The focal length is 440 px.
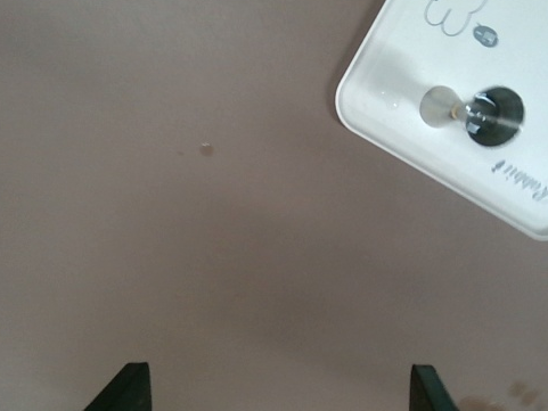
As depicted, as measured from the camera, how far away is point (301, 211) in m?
0.47

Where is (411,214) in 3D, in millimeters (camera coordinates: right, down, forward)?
(150, 10, 471)

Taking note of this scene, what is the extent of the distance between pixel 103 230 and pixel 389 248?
12.02 inches

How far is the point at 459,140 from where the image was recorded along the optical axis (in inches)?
17.52

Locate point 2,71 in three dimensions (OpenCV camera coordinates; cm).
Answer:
(-24.3, -12.1, 42.0)

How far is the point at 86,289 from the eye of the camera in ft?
1.60

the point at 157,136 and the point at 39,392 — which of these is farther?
the point at 39,392

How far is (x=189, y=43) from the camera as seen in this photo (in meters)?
0.41

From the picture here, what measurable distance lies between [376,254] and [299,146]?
14.9 centimetres

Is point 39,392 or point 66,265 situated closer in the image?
point 66,265

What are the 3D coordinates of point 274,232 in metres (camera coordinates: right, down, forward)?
(0.001, 0.030, 0.474)

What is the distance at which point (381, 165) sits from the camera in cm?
45.3

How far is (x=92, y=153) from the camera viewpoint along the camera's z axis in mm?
444

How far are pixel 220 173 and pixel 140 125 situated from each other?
0.287 feet

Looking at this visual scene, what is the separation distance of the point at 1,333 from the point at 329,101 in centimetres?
43.6

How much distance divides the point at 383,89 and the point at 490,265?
0.24 m

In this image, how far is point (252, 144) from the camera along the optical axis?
44.5 cm

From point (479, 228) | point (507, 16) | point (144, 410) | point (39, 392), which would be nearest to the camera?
point (144, 410)

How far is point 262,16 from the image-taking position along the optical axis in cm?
40.9

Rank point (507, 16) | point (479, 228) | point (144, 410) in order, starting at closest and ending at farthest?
point (144, 410) → point (507, 16) → point (479, 228)

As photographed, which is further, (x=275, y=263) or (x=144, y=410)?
(x=275, y=263)

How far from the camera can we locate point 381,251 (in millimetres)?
483

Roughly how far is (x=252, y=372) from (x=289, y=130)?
29.4 cm
